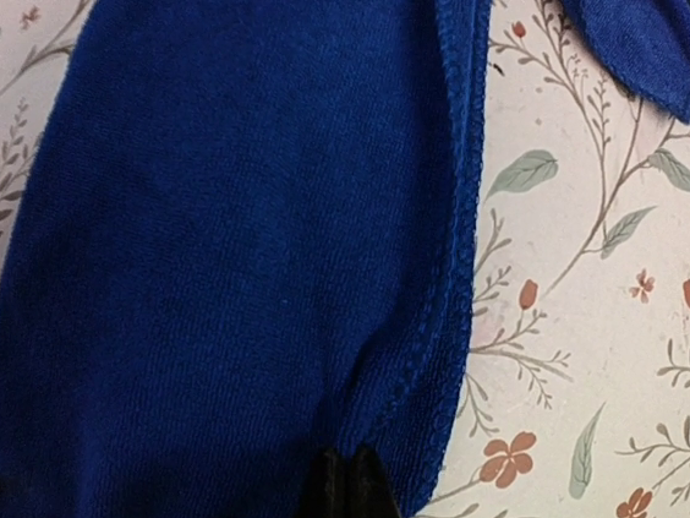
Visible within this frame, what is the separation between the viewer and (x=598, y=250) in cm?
11.1

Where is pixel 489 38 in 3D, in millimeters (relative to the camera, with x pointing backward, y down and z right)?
(-115, -70, 46)

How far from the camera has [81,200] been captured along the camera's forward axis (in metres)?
0.10

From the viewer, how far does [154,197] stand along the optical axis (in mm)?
99

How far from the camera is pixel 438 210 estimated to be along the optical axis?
0.337 feet

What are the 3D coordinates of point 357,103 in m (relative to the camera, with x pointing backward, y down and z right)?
(-0.105, -0.041, 0.003)

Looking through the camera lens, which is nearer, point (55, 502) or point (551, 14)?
point (55, 502)

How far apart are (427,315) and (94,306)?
85 millimetres

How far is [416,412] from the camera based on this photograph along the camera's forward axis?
0.323ft

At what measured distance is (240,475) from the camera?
93 mm

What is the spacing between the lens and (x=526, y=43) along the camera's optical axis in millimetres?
116

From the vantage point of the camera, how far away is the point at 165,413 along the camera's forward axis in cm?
9.1

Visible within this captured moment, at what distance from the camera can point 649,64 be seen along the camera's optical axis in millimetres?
116

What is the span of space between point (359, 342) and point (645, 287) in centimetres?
9.5

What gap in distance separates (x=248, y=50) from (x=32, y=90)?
81 mm

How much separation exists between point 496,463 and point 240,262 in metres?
0.09

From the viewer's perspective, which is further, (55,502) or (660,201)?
(660,201)

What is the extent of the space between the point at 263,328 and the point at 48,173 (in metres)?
0.08

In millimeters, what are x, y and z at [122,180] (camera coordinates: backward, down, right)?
(-99, -21, -59)

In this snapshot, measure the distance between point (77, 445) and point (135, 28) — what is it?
4.78 inches
